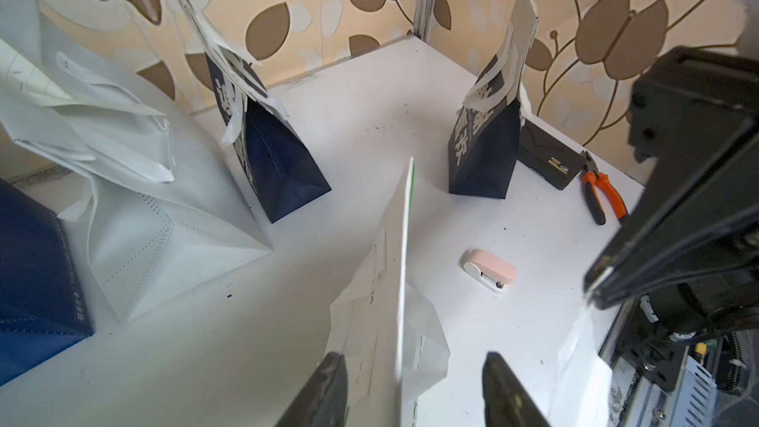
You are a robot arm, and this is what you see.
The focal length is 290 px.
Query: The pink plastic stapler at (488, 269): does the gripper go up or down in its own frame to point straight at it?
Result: down
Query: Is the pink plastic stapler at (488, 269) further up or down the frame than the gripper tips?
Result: up
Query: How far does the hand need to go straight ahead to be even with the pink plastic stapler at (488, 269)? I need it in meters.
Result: approximately 0.252 m
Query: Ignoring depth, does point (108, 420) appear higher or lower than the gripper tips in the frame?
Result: lower
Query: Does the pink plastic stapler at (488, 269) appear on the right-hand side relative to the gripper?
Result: yes
